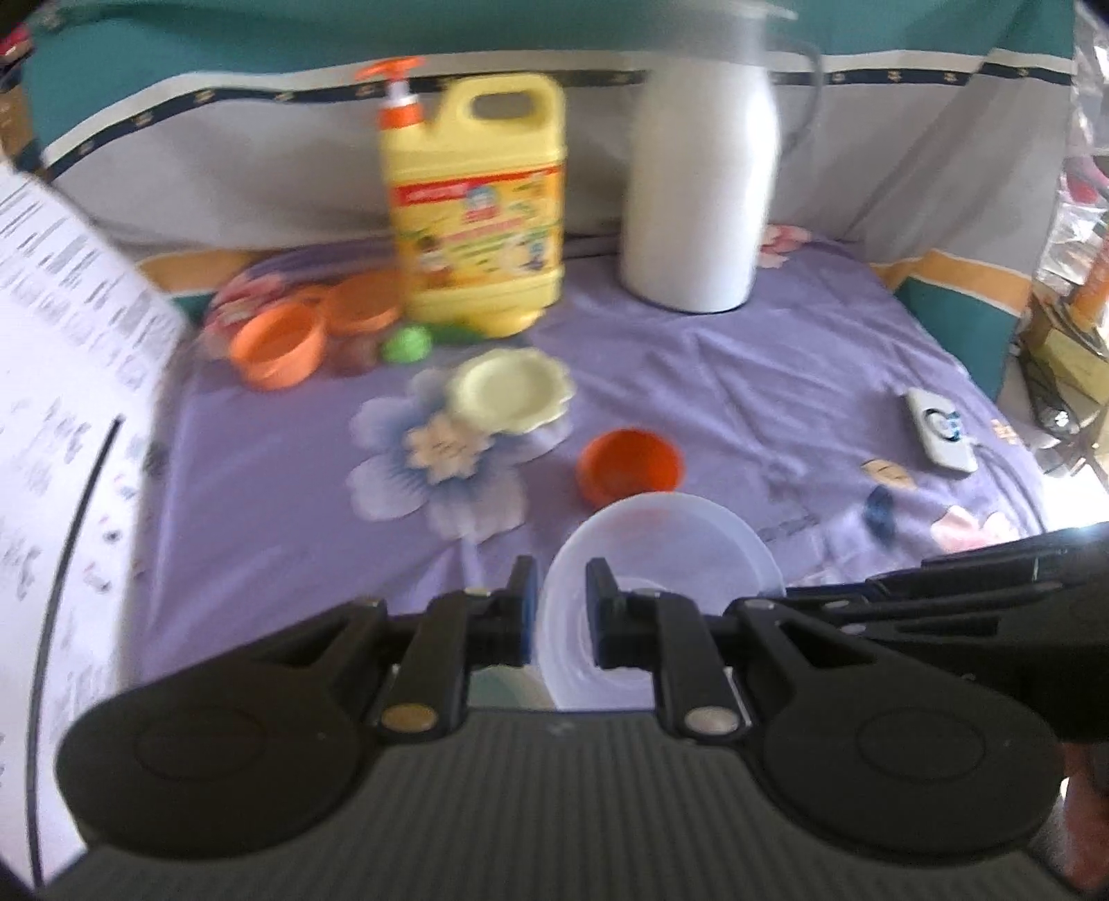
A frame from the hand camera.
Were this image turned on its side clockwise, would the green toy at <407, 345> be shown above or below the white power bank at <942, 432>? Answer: above
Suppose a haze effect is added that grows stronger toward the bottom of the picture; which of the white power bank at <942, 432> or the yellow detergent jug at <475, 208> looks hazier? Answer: the white power bank
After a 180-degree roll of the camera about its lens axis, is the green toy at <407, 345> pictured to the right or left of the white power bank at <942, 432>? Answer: right
